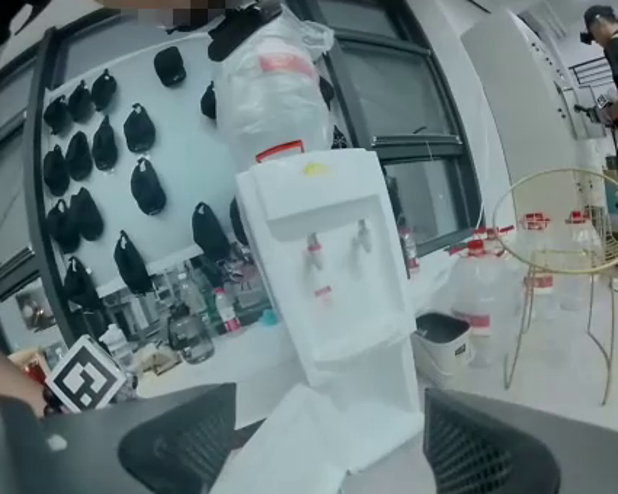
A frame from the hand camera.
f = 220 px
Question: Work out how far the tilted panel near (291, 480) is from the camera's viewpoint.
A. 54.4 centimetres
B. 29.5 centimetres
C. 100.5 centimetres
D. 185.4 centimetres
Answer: B

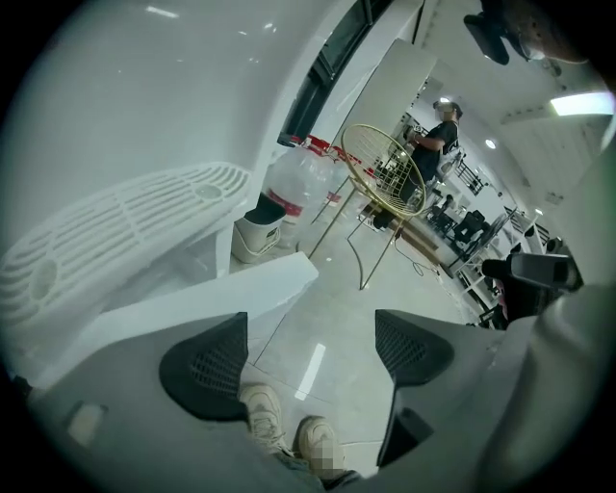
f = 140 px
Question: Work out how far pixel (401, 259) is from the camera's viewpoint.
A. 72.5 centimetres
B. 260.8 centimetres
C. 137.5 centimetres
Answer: C

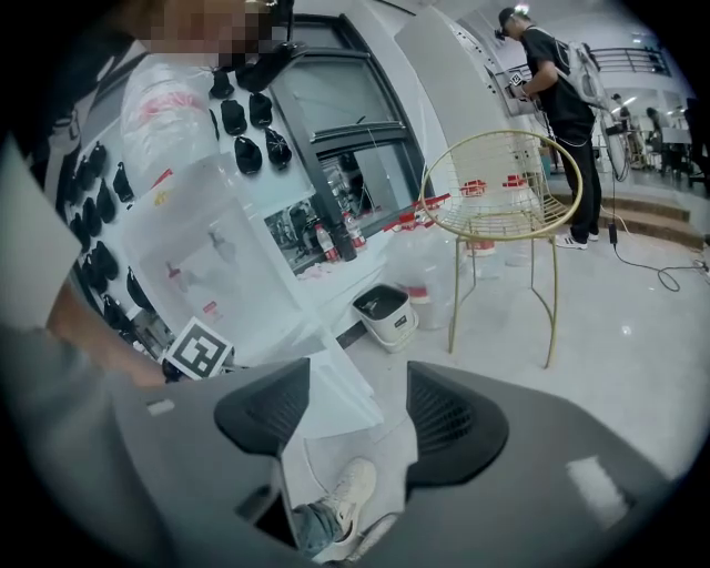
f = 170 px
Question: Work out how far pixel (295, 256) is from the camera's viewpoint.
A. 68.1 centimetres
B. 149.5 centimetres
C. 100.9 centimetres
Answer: C

